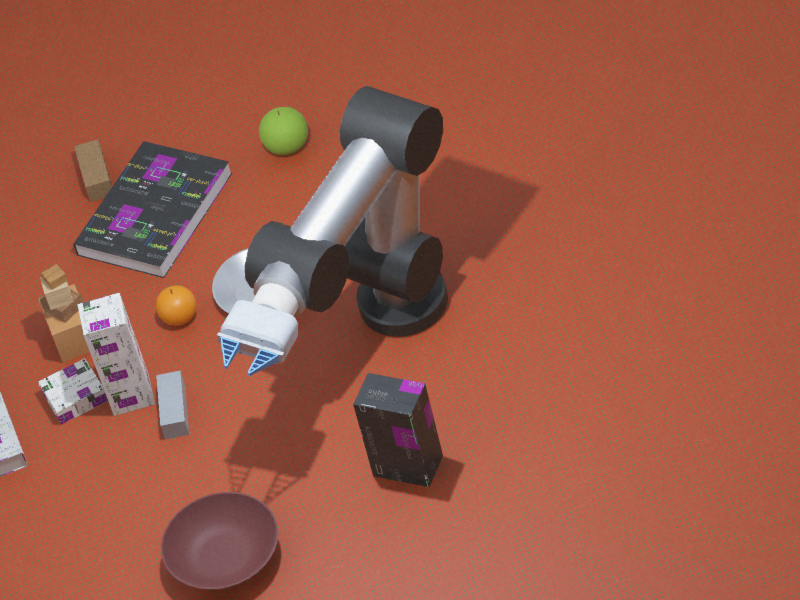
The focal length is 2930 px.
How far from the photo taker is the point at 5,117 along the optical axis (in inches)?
199.32

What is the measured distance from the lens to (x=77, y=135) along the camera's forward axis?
5.004m

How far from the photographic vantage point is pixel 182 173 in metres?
4.860

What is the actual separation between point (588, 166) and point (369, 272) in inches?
18.26

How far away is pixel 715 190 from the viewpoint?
4.679 metres

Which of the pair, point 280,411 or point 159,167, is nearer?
point 280,411

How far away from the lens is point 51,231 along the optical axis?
15.952 ft

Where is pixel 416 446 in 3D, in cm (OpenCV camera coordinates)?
(2.4, 21.5, 430.6)

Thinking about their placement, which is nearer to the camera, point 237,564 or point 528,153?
point 237,564

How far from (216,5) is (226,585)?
1.278 meters

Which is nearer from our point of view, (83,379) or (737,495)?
(737,495)

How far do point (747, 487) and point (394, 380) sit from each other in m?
0.539

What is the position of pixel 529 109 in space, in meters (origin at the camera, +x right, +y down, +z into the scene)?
(0.215, -0.317, 4.867)

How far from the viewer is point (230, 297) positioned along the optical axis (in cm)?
468.7

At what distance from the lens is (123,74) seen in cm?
508.5

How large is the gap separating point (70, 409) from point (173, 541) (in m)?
0.332

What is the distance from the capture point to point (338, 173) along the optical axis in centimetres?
437.5
